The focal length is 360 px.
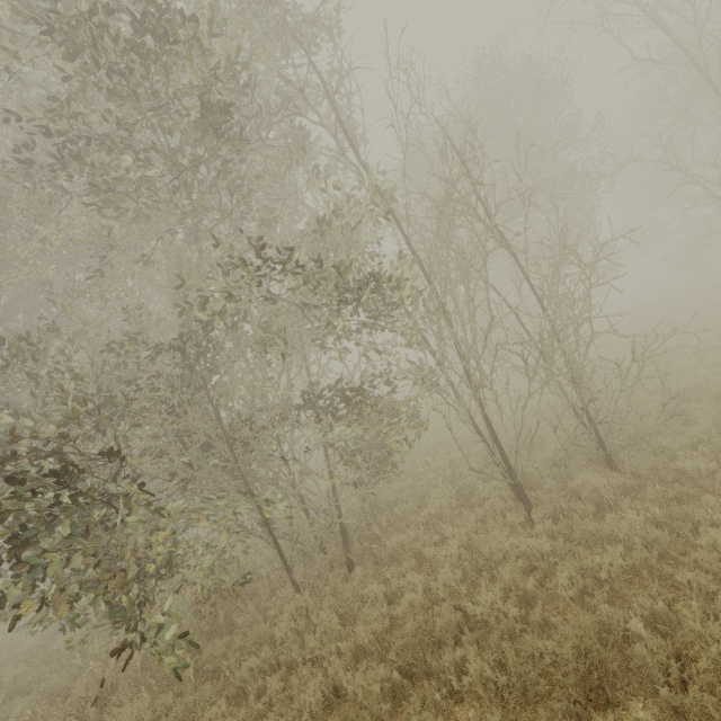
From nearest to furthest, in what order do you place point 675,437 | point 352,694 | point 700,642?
1. point 700,642
2. point 352,694
3. point 675,437

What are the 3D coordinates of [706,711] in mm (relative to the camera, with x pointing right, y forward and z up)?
(2778, 2891, -2814)

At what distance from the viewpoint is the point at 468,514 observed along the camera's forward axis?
7.68m

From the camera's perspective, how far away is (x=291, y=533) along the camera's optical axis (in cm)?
669

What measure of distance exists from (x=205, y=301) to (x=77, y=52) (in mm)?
3407

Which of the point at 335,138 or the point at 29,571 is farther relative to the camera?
the point at 335,138

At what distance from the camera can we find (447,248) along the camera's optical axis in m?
7.43

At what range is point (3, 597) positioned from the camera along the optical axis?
395cm

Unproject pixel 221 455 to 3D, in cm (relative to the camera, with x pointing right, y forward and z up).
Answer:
(-300, 779, -206)

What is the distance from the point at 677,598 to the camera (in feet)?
14.2

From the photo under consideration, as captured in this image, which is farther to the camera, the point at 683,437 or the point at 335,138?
the point at 683,437

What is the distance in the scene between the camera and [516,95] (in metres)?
18.3

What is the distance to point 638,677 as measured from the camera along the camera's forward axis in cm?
362

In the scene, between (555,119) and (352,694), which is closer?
(352,694)

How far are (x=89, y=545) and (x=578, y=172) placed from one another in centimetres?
2103

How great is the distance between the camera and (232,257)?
4.71 meters

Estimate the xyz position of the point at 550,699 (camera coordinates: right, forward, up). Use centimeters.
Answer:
(206, 390, -367)

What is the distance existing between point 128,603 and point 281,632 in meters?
2.50

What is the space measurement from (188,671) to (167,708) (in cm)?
47

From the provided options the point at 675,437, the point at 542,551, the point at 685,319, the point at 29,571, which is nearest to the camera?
the point at 29,571

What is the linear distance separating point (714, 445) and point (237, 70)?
9.81m

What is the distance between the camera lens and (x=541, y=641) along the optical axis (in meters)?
4.32

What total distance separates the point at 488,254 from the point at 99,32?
248 inches
